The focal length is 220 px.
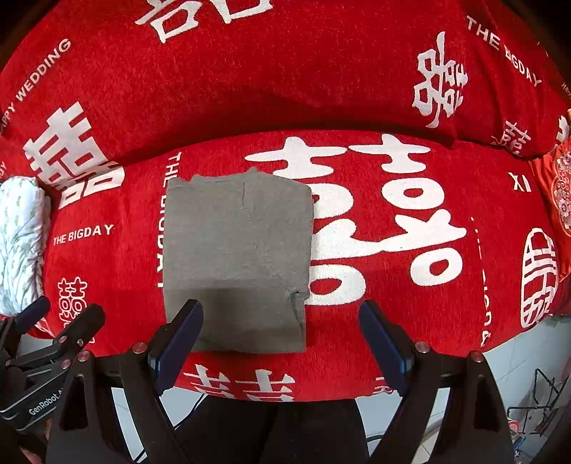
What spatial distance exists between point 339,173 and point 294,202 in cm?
11.8

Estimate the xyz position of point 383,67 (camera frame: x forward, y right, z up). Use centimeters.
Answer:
(24.1, 16.6, 28.3)

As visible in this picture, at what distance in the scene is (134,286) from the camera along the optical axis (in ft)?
1.204

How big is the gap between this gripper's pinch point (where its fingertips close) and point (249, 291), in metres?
0.167

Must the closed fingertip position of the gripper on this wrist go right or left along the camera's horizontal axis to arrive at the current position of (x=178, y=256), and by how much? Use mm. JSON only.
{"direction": "left", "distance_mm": 154}

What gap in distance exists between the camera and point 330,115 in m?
0.358

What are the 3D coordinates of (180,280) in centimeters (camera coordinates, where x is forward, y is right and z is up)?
(29.7, -14.6, -5.6)

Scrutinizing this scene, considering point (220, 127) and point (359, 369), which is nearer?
point (359, 369)

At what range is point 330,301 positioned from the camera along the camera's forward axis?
12.37 inches

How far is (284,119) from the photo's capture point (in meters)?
0.377

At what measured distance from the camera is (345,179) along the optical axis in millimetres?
364

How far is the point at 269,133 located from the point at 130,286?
429 millimetres

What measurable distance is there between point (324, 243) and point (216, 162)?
0.267 metres

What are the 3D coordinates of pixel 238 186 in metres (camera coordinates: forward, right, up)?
(0.337, -0.067, 0.089)

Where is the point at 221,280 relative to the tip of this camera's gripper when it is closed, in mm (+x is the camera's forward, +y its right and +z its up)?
(164, -82, -16)

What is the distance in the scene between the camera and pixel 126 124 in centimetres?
33.3

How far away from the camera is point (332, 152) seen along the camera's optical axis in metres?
0.385

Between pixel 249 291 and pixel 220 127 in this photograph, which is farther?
pixel 220 127

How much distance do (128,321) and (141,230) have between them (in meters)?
0.196

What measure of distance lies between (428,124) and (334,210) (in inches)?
11.46

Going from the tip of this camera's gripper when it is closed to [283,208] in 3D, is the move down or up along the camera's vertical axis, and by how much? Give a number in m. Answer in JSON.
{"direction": "up", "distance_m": 0.085}

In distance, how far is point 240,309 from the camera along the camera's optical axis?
0.284 metres

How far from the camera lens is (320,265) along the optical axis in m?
0.328

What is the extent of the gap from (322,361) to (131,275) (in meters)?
0.397
